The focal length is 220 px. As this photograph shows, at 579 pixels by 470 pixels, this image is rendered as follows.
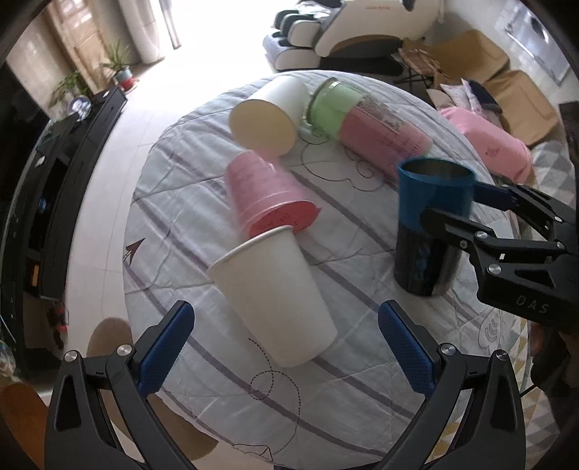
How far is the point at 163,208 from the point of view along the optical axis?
0.210 metres

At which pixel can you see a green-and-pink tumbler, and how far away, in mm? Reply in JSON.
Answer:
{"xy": [362, 119], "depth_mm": 188}

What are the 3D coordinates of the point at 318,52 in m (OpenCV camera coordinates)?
(0.236, -1.277, 1.128)

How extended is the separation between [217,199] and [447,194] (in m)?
0.197

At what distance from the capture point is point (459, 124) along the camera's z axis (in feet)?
1.735

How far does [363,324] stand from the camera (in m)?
0.183

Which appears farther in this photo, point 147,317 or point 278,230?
point 147,317

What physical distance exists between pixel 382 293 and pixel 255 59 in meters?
1.958

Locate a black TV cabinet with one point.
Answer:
[54, 188]

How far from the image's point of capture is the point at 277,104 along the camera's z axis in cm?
16.9

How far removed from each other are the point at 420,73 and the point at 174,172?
1.540 m

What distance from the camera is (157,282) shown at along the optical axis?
0.614 ft

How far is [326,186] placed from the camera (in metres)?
0.222

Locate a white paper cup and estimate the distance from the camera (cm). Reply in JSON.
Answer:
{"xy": [274, 289], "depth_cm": 13.3}

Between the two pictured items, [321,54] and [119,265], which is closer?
[119,265]

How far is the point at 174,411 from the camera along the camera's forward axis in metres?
0.154

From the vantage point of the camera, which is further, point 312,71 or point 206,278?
point 312,71

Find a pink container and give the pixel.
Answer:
(488, 141)

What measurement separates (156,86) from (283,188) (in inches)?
77.01

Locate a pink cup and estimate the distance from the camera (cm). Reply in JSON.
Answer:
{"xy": [263, 191], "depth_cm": 15.7}

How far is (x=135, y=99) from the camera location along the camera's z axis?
4.073 ft

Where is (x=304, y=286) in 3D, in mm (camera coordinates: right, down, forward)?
(13, 31, 142)

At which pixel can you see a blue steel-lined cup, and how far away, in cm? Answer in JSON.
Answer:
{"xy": [417, 205], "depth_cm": 12.8}
